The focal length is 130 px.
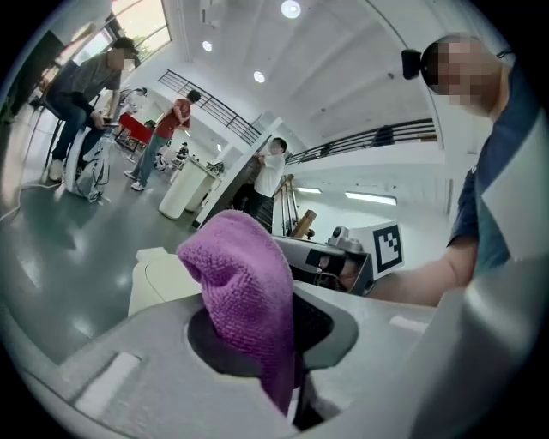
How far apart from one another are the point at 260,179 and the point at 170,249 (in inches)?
55.92

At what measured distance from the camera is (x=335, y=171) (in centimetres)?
263.7

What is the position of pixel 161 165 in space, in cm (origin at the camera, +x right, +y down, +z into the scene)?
(-308.0, -146.4, 282.0)

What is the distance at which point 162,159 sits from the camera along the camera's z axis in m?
2.852

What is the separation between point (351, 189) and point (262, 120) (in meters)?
5.428

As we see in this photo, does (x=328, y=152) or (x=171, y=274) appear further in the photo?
(x=328, y=152)

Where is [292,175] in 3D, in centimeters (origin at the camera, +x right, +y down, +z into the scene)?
(68.0, -141.6, 420.5)

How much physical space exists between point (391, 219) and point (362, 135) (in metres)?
2.355

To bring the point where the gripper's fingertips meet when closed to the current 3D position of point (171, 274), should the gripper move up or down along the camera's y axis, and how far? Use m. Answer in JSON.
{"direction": "down", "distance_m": 0.124}

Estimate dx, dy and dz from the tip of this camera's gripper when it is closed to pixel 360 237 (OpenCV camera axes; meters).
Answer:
(0.103, -0.027, 0.033)

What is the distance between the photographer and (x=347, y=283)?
12.6 cm

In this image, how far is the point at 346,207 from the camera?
3.227 metres

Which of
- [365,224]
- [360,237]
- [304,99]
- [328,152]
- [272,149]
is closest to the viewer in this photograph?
[360,237]

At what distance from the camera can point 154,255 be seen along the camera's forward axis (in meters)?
0.326

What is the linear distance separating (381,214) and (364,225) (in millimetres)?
459

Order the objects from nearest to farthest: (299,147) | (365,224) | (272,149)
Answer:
1. (272,149)
2. (365,224)
3. (299,147)

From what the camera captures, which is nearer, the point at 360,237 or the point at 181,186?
the point at 360,237

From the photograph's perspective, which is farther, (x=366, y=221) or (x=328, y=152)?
(x=328, y=152)

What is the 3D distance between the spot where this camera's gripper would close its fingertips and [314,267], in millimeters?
49

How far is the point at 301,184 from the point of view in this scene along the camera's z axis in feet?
15.904

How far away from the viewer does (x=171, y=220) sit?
1.350 metres

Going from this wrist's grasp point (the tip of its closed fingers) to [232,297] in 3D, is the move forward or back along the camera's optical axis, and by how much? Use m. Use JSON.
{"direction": "back", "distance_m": 0.047}

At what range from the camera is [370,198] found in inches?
88.20

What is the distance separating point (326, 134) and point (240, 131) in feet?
14.166

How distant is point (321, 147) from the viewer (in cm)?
395.6

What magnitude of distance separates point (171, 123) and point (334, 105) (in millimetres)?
5860

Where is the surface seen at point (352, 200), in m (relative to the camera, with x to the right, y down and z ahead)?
(2.216, -0.471, 3.219)
